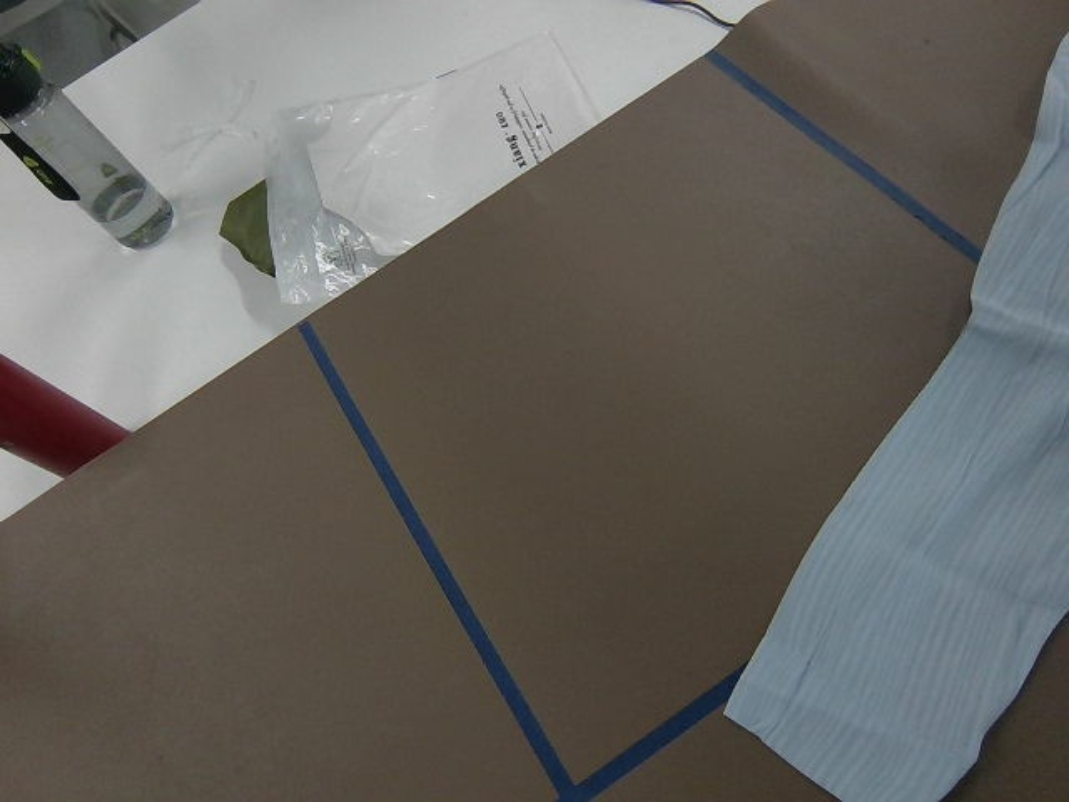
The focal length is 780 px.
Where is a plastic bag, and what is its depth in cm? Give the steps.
Pixel: (369, 171)
Opposite edges: (269, 227), (562, 56)
Apparent size = √((562 - 269)² + (227 - 56)²) = 339 px
Actual size ≈ 35.9 cm
Depth = focal length × actual size / apparent size = 780 × 35.9 / 339 = 82.6 cm
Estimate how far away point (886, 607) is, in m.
0.421
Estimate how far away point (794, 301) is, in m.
0.520
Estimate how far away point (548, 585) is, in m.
0.474
